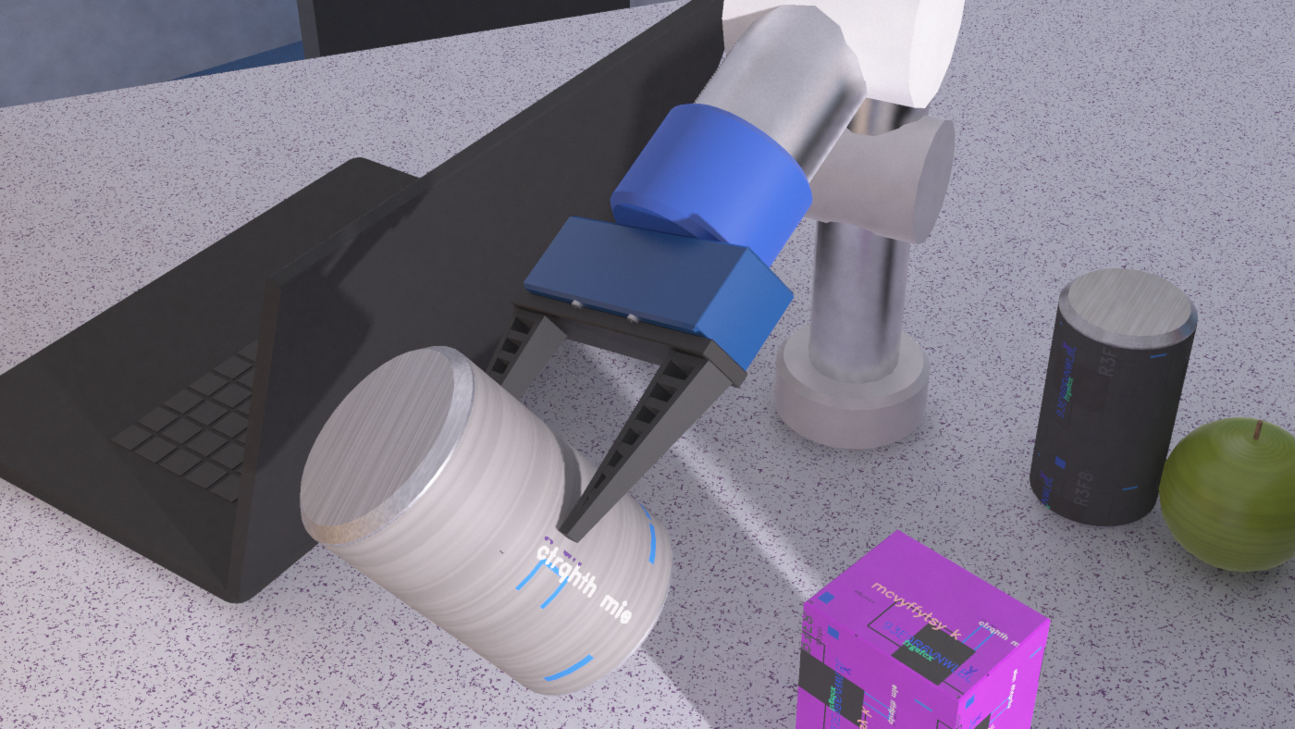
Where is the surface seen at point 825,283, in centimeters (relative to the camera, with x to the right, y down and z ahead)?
(9.3, -4.2, 88.2)

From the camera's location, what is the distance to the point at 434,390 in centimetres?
52.1

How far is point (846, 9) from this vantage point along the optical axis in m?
0.58

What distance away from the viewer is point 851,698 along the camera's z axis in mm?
650

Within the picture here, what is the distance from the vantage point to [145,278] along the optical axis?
106.1 centimetres

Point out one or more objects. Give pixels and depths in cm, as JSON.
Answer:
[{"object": "laptop", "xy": [339, 312], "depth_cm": 72.0}]

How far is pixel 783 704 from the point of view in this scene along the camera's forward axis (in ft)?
2.54

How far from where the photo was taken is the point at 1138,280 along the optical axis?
831mm

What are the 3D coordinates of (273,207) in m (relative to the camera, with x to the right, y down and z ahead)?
(-0.245, -0.103, 1.105)

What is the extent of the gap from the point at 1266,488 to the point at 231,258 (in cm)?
62.4

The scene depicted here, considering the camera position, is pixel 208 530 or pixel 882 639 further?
pixel 208 530

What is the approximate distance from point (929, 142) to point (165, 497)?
429 mm

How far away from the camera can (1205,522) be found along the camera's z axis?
807 mm

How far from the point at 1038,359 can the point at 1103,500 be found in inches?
5.98

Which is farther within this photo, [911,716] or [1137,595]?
[1137,595]

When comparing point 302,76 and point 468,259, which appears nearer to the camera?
point 468,259

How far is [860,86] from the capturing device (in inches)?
23.22

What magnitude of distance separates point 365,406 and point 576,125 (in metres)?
0.31
